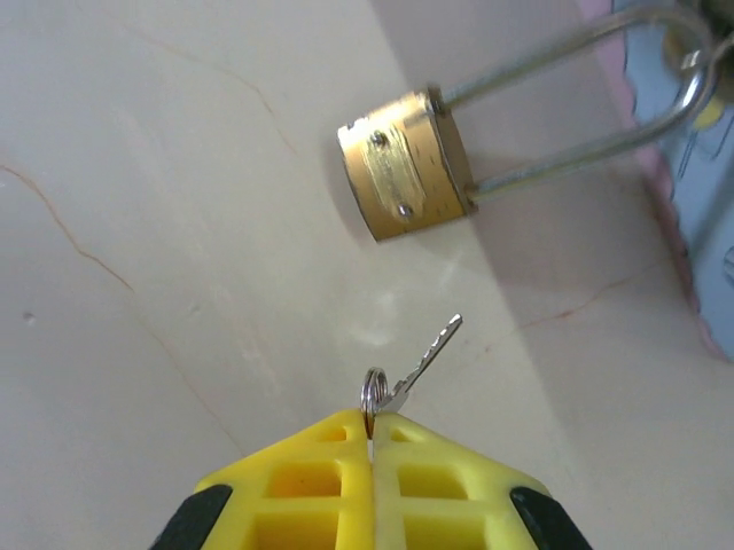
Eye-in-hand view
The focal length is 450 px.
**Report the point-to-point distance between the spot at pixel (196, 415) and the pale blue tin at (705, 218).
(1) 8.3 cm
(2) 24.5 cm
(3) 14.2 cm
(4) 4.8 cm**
(3)

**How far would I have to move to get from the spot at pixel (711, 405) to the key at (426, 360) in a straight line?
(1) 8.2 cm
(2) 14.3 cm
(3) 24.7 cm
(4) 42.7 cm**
(1)

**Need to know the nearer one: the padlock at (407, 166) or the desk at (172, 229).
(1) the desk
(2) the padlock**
(2)

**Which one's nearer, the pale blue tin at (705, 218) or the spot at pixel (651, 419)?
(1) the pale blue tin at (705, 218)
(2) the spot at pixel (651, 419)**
(1)

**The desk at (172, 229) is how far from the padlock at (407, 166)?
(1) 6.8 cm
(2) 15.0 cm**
(1)

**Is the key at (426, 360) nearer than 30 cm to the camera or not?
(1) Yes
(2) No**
(1)

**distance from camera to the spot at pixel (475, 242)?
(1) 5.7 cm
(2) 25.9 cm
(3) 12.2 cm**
(3)

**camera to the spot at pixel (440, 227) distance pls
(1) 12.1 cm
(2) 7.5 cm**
(1)

